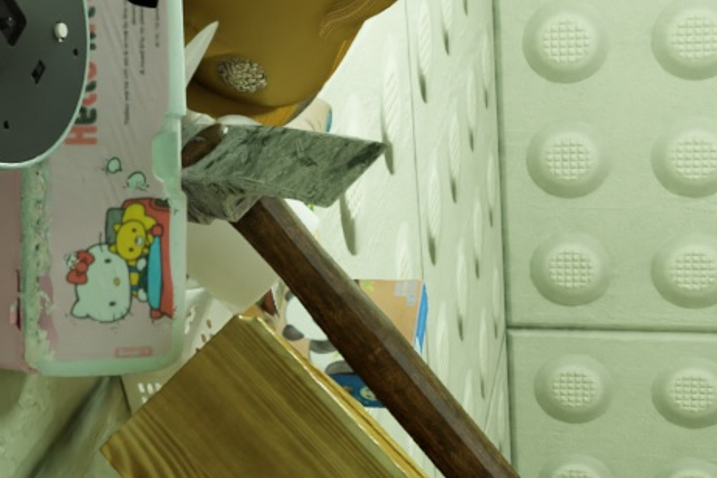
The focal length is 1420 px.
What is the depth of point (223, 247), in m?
0.929
